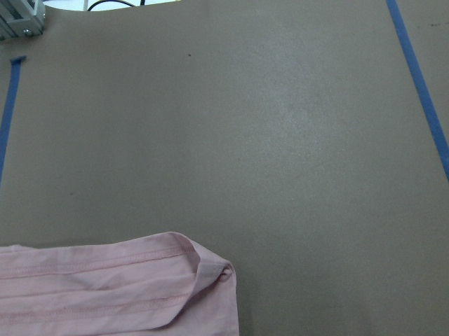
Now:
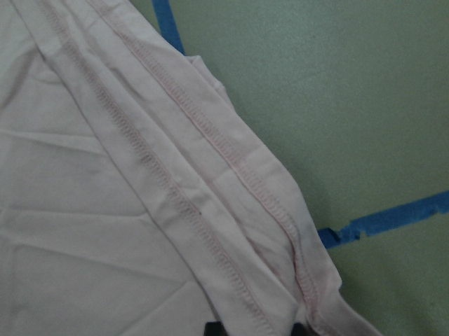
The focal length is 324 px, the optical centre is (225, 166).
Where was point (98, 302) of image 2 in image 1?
out of view
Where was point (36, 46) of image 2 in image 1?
out of view
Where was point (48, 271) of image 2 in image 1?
out of view
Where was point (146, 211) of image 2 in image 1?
out of view
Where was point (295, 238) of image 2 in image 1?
out of view
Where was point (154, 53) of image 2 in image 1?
out of view
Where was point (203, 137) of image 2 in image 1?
out of view
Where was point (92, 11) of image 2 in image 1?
out of view
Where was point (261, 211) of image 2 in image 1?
out of view
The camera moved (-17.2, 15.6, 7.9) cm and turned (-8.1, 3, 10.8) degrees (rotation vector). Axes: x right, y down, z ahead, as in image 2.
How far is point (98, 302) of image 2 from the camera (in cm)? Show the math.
In image 1: out of view, so can't triangulate
Depth by eye ≈ 16.2 cm
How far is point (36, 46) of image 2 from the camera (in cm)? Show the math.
In image 1: out of view, so can't triangulate
Depth by eye ≈ 19.8 cm
